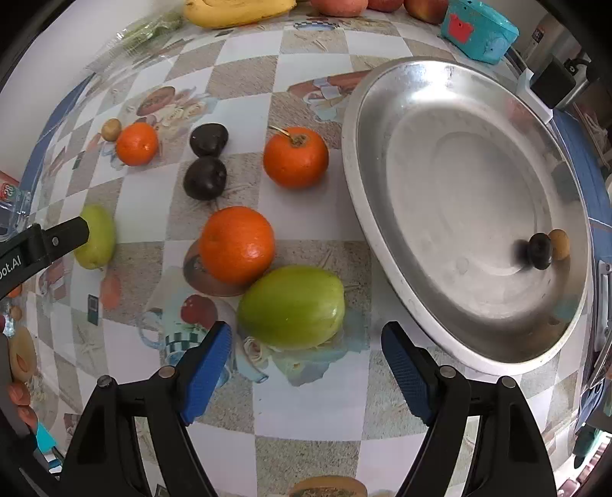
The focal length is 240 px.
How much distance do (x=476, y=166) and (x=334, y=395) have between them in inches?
7.40

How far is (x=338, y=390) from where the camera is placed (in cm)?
11.9

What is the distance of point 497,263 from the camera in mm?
121

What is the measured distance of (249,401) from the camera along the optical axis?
0.399ft

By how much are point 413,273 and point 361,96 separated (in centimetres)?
10.6

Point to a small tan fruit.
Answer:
[559,243]

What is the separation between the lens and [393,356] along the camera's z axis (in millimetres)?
97

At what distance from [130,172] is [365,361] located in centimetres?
23.4

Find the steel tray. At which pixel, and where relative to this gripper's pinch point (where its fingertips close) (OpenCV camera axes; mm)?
[367,213], offset (26, -58, -31)

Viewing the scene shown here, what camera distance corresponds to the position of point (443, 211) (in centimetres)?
12.9

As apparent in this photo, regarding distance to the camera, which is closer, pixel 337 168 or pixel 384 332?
pixel 384 332

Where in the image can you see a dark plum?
(539, 250)

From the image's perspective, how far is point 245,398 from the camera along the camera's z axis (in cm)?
12.2

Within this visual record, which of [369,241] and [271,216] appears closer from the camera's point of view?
[369,241]

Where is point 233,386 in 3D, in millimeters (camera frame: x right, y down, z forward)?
(-43, 75, 124)

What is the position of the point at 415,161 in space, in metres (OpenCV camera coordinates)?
(0.074, -0.068, 0.133)

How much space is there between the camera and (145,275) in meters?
0.138

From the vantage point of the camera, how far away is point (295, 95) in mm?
149

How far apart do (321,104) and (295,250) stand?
0.113m
